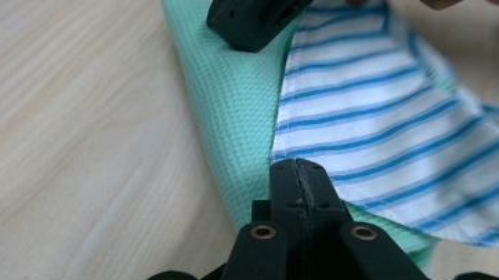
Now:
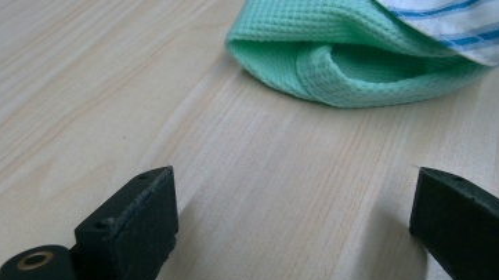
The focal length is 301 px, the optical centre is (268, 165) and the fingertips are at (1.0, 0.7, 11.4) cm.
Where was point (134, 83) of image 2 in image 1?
[38, 202]
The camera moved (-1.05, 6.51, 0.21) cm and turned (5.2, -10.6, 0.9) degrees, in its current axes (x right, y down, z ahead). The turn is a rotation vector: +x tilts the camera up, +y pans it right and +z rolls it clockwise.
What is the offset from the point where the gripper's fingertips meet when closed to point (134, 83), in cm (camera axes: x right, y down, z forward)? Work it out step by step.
Same point in image 1: (38, 202)
Lens distortion: small
Without the rotation = (38, 202) rotated by (-5.2, 10.6, -0.9) degrees = (114, 227)
Disparity in y = 227 − 83 = 144 px
Pixels from centre = 227 − 165 = 62 px
Depth = (focal length × move down − pixels from centre × move ahead) ÷ disparity = (301 × 6.51 − 62 × 0.21) ÷ 144 = (1959.51 − 13.02) ÷ 144 = 1946.49 ÷ 144 = 13.5 cm
Right of the camera = (x − centre x) × depth ÷ focal length = (134 − 268) × 13.5 ÷ 301 = -6.0 cm
Down from the camera = (y − centre y) × depth ÷ focal length = (83 − 165) × 13.5 ÷ 301 = -3.7 cm
Offset = (right, down, depth) − fingertips = (-6.0, -3.7, 13.5) − (1.0, 0.7, 11.4) = (-7.0, -4.4, 2.1) cm
Is that point where the fingertips would close? no
